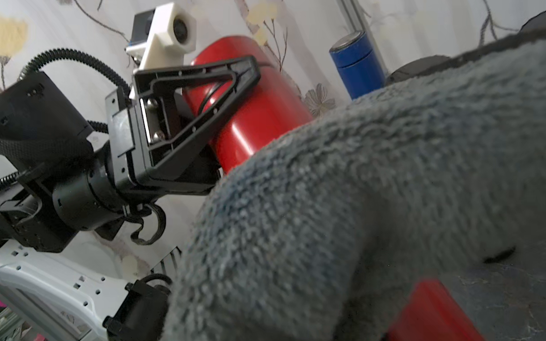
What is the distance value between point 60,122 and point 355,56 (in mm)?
429

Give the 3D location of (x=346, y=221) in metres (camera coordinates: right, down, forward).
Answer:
(0.012, 0.008, 0.054)

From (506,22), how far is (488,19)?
0.03 m

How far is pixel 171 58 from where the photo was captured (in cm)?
22.2

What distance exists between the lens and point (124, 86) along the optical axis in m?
0.18

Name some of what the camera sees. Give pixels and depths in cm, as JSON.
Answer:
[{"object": "cloth", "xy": [374, 207], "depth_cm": 5.6}]

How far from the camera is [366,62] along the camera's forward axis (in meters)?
0.50

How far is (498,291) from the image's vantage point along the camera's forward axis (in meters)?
0.36

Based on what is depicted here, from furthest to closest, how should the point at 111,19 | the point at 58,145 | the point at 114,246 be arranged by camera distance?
the point at 114,246 > the point at 111,19 > the point at 58,145

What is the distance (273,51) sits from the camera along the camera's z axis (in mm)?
760

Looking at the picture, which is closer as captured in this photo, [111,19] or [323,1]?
[111,19]

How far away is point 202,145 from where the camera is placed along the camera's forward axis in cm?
16.5

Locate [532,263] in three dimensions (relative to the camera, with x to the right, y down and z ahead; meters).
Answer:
(0.265, 0.088, 0.367)

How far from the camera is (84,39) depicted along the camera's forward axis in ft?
1.86

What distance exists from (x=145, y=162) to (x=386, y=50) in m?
0.85

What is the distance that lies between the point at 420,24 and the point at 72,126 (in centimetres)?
78.3

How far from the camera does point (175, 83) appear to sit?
0.17 metres

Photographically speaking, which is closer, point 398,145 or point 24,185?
point 398,145
